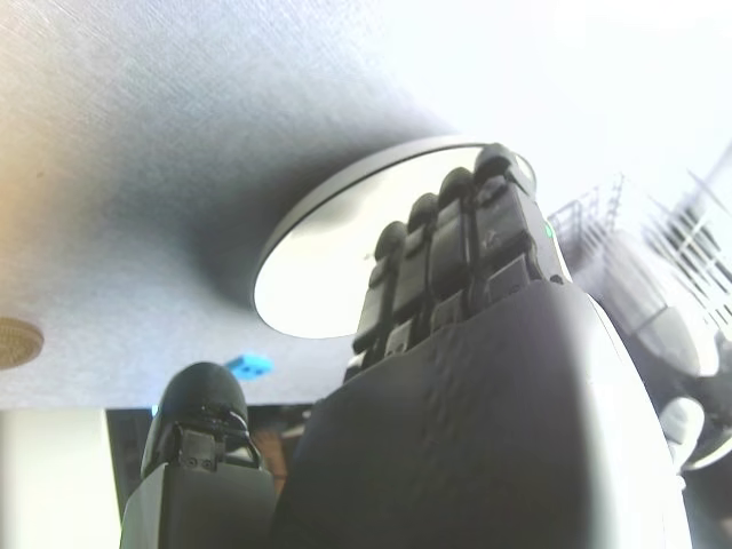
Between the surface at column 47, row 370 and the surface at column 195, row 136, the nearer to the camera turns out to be the surface at column 195, row 136.
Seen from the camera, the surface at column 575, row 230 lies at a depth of 0.390 m.
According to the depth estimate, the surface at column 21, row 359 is 0.189 m from the camera.
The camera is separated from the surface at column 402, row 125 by 0.186 m.
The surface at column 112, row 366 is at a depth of 0.247 m.
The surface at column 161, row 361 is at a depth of 0.271 m.
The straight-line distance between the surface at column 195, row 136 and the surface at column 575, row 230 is 0.362 m.
